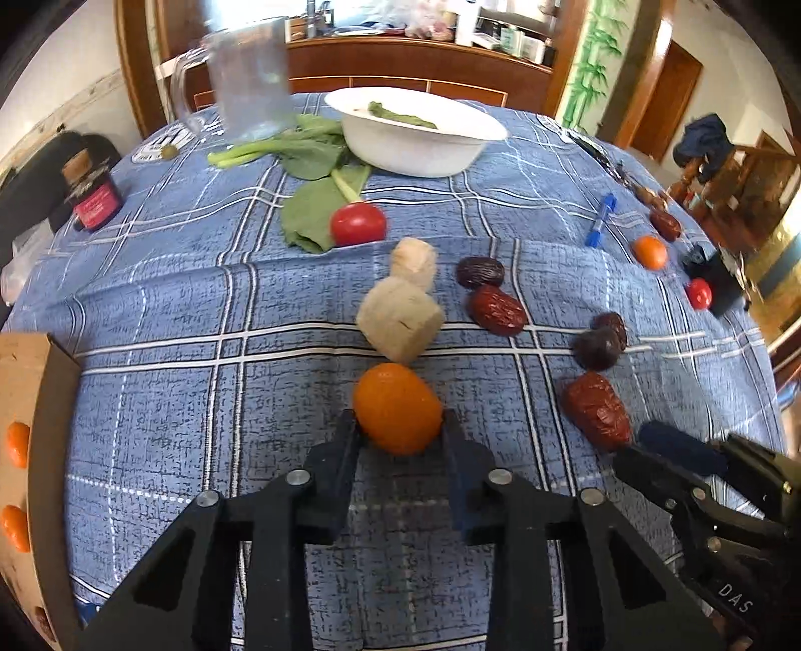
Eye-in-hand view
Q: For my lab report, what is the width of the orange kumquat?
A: Best guess: 1.4 inches.
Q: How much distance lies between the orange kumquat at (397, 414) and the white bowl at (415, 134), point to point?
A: Just about 7.0 inches.
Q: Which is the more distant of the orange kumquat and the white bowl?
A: The more distant is the white bowl.
